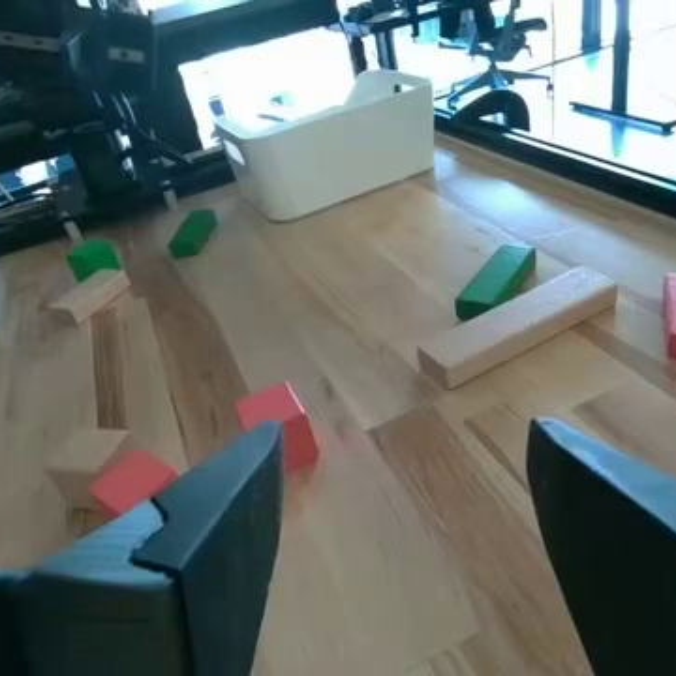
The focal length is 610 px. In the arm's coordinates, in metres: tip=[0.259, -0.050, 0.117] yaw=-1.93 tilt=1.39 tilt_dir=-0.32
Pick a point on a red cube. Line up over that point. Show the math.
Red cube: pixel (265, 406)
Going straight down, the gripper lands: below the image
Error right in the image ≈ -0.074 m
Error up in the image ≈ 0.152 m
Image right, in the arm's axes = (cos(yaw), sin(yaw)) = (cos(-1.93), sin(-1.93)) = (-0.352, -0.936)
Image up, in the arm's axes = (-sin(yaw), cos(yaw)) = (0.936, -0.352)
Move = error right * image right + error up * image up = -0.074 * (-0.352, -0.936) + 0.152 * (0.936, -0.352) = (0.168, 0.016) m
Target = tip + move = (0.259, -0.050) + (0.168, 0.016) = (0.427, -0.034) m
Length of the move = sqrt(0.168^2 + 0.016^2) = 0.169 m
Lined up before the move (within 0.02 m)? 0.169 >= 0.02, so no
